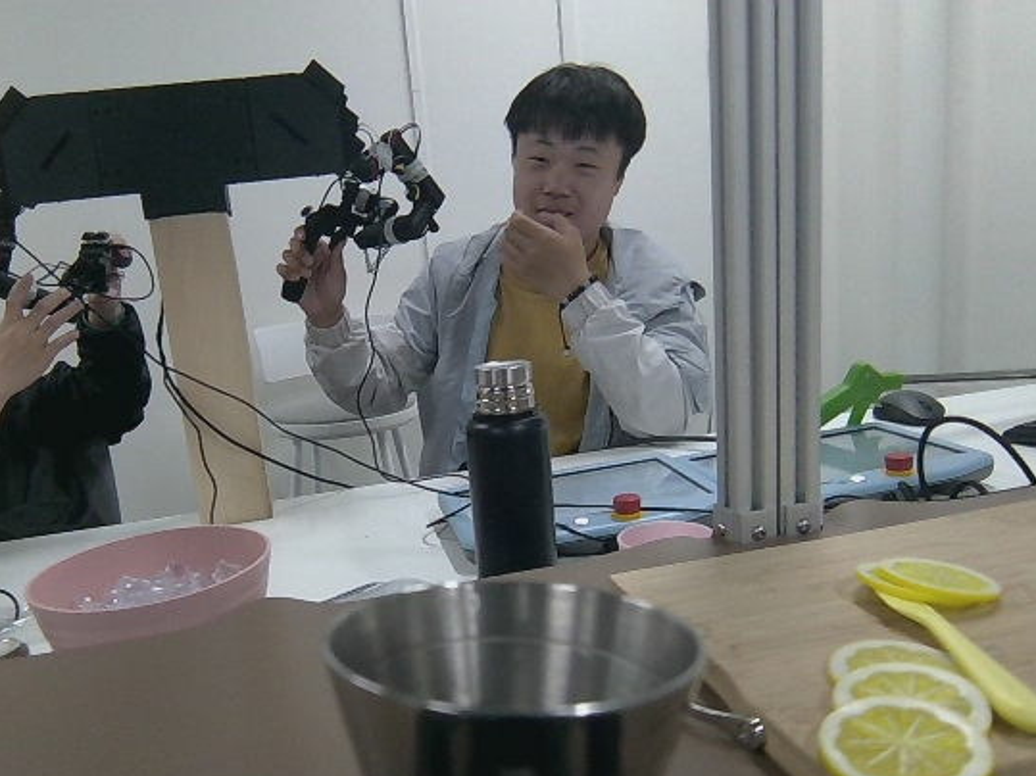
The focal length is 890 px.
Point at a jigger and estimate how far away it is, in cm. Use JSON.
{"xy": [471, 744], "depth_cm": 16.4}
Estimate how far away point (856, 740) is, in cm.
34.4
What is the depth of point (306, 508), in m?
1.214
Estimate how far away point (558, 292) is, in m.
1.223
